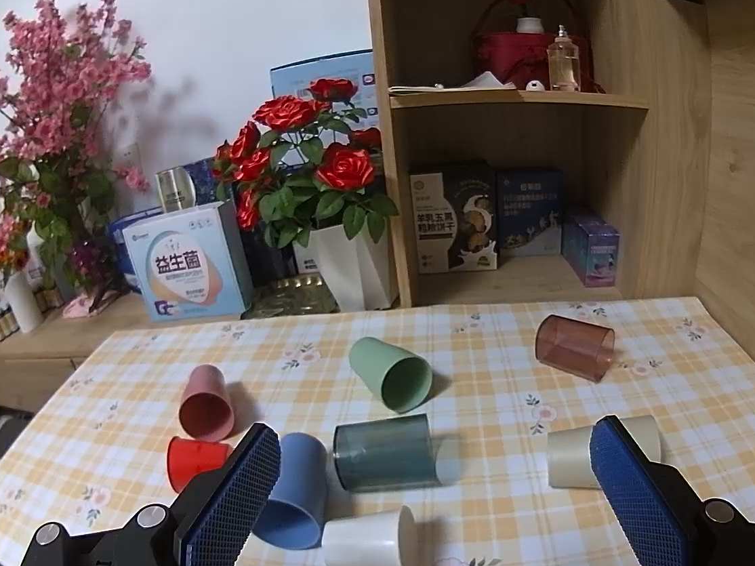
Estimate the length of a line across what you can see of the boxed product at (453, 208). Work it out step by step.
Physical size: about 22.5 cm
Endpoints: (451, 165), (458, 270)
Apparent size = sqrt((458 - 451)^2 + (270 - 165)^2) = 105 px
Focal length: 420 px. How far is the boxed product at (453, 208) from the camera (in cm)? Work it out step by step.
Depth = focal length * physical size / apparent size = 420 * 22.5 / 105 = 90.0 cm
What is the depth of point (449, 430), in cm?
46.2
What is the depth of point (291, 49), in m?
0.816
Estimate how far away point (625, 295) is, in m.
0.744
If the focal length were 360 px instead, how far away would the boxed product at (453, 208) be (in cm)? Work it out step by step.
Depth = focal length * physical size / apparent size = 360 * 22.5 / 105 = 77.1 cm
